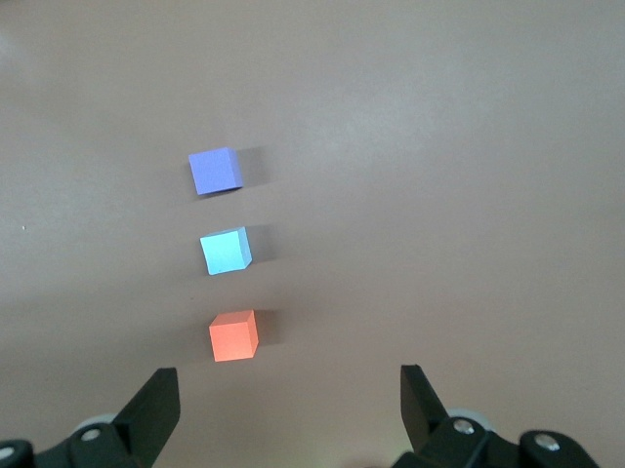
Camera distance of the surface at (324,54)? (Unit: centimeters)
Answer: around 58.8 cm
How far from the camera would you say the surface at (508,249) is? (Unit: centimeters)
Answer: around 63.4 cm
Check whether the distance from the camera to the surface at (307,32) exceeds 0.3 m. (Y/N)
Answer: Y
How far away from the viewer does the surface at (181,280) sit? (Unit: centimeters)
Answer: around 64.7 cm
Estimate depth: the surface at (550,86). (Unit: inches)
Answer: around 23.3 in
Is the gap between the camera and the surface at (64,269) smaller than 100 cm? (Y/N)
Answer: Y
